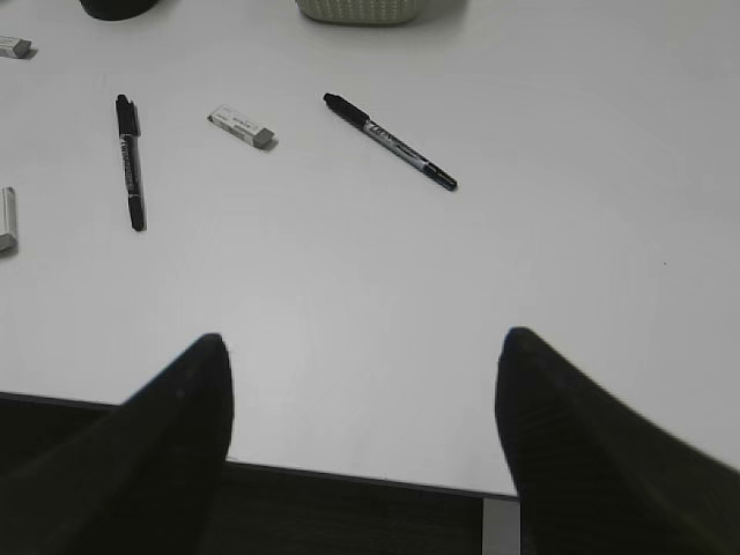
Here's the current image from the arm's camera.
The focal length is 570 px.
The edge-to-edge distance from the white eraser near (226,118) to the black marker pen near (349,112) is 2.1 inches.
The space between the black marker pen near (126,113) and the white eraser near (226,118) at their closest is 2.2 inches.
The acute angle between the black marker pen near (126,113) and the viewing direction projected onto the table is 13°.
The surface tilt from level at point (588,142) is 0°.
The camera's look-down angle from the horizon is 61°.
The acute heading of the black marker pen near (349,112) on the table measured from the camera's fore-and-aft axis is 43°.
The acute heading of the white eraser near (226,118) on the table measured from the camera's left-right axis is 37°.
